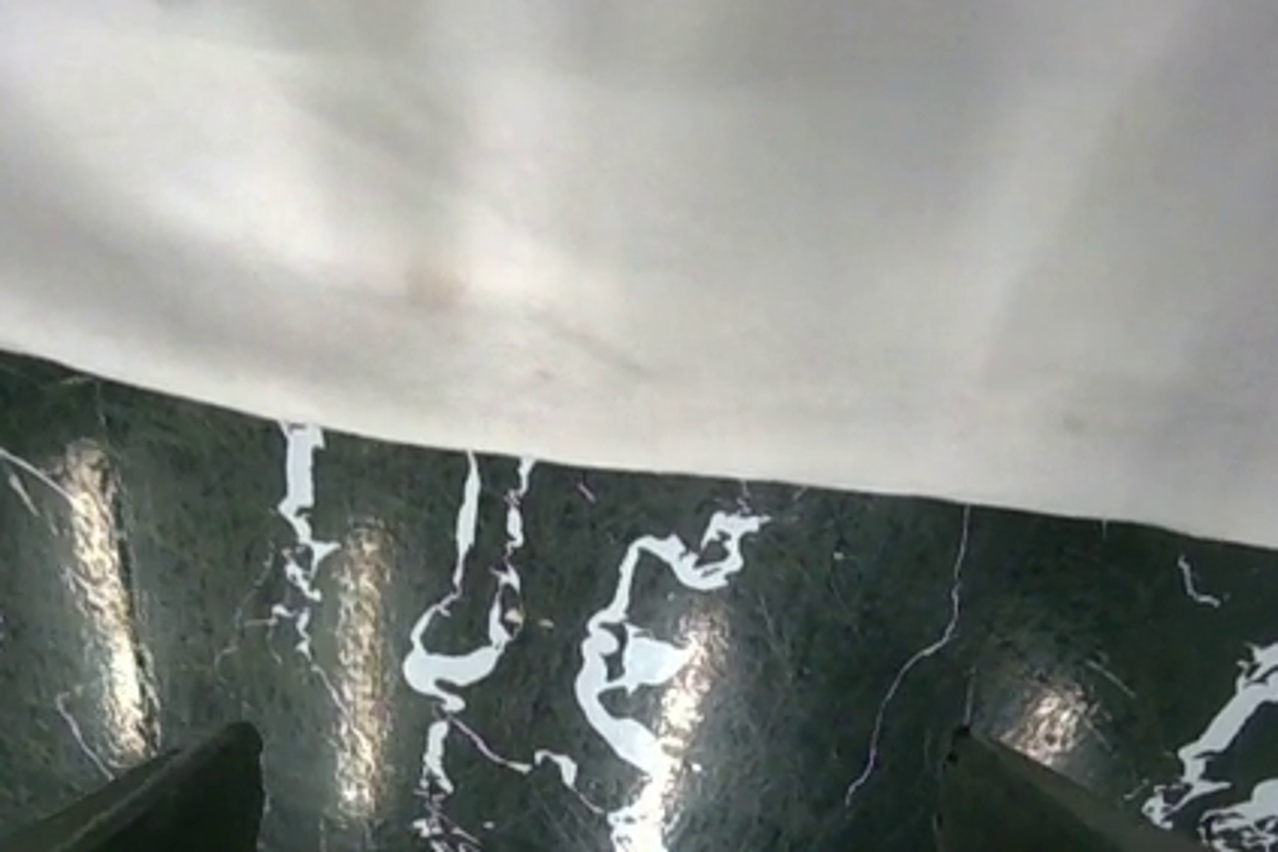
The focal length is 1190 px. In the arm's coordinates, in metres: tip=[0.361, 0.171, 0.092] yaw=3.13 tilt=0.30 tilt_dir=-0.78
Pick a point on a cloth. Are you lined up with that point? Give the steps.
Cloth: at (1080, 188)
Spot straight below the gripper: (678, 474)
Gap right in the picture ≈ 0.052 m
Gap up in the picture ≈ 0.055 m
Picture right, in the arm's axes = (cos(yaw), sin(yaw)) = (cos(3.13), sin(3.13)) = (-1.000, 0.012)
Picture up, in the arm's axes = (-sin(yaw), cos(yaw)) = (-0.012, -1.000)
Move = gap right × picture right + gap up × picture up = 0.052 × (-1.000, 0.012) + 0.055 × (-0.012, -1.000) = (-0.053, -0.054) m
Goal = tip + move = (0.361, 0.171) + (-0.053, -0.054) = (0.308, 0.117) m
Length of the move = √((-0.053)² + (-0.054)²) = 0.076 m
Lined up (within 0.02 m)? 0.076 ≥ 0.02, so no
